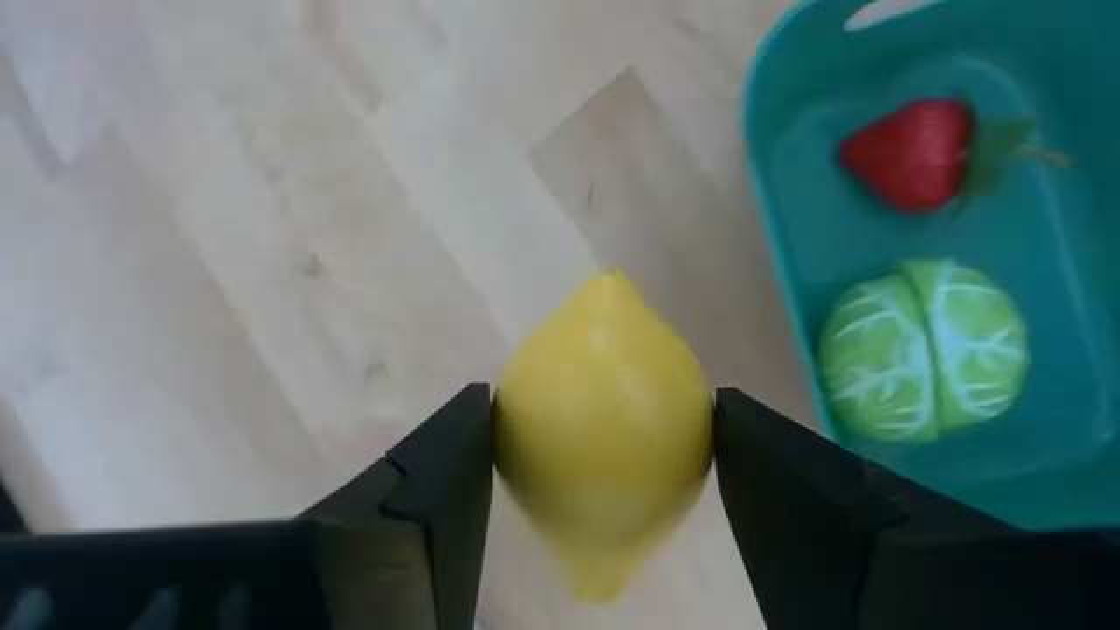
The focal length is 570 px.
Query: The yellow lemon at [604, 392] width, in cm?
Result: 4.0 centimetres
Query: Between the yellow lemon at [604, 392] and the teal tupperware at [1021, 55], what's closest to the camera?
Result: The yellow lemon
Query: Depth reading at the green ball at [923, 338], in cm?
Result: 14.3 centimetres
